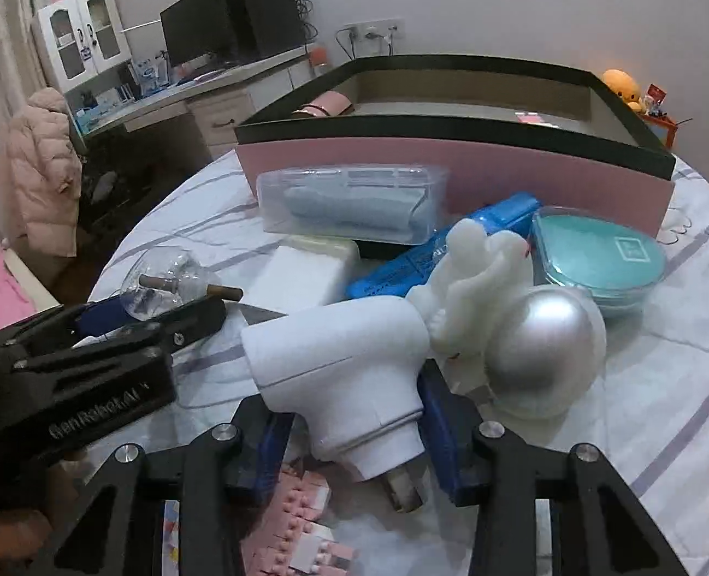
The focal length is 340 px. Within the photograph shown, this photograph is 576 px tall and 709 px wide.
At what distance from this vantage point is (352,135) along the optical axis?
0.180 metres

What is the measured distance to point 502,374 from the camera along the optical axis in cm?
9.4

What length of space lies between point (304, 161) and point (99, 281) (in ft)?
0.606

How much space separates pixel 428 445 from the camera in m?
0.088

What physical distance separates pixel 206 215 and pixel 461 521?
248 millimetres

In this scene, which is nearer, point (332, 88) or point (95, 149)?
point (332, 88)

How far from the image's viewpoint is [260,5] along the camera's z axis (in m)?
0.873

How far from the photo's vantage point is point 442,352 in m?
0.109

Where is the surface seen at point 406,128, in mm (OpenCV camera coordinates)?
(28, -86, 165)

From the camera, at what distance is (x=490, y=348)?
99 mm

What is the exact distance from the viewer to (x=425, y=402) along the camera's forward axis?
93 millimetres

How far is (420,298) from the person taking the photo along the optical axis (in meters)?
0.112

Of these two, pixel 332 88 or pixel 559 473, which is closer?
pixel 559 473

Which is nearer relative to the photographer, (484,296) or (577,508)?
(577,508)

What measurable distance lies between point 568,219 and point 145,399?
0.182 m

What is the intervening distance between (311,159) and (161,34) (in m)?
2.180

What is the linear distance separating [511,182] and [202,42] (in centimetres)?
168.6

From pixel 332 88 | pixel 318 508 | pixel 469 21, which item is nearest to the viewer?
pixel 318 508

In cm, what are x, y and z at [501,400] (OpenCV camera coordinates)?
(4.8, 3.7, 9.8)

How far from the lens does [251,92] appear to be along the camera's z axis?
94.0cm

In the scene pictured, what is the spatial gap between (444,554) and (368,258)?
134 millimetres

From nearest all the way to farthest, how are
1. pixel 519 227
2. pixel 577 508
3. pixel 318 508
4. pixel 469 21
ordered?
pixel 577 508
pixel 318 508
pixel 519 227
pixel 469 21

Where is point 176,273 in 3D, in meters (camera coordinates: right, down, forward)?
(-0.096, -0.008, 0.164)
